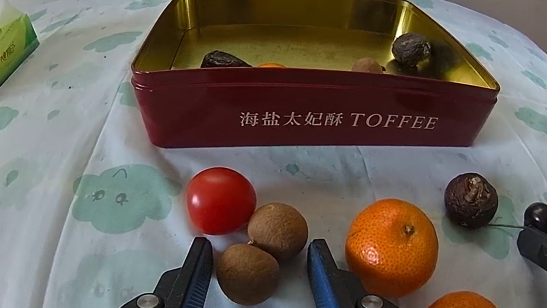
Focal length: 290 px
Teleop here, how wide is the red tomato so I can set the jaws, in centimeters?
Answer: 3.0 cm
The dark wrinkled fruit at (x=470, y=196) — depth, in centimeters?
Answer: 12.8 cm
